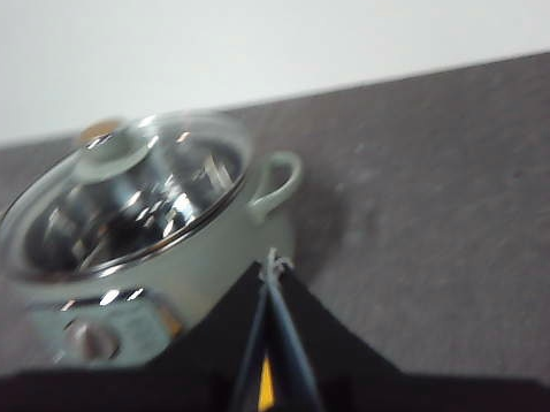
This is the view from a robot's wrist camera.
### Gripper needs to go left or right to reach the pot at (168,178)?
left

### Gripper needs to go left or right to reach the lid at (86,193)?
left

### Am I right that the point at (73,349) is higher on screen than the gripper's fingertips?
no

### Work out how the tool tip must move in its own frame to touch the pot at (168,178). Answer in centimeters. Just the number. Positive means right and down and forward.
[-10.8, 12.9, 38.4]

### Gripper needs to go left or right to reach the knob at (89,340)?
left

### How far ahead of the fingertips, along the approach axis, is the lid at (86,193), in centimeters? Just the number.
36.5

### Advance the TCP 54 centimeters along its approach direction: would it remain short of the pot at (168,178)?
no

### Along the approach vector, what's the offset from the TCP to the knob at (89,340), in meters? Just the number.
0.192

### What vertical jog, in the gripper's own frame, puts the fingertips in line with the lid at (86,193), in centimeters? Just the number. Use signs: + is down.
13.8

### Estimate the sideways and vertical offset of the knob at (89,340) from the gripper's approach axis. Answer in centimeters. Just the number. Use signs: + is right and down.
[-13.3, 17.7]

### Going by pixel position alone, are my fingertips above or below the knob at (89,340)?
above

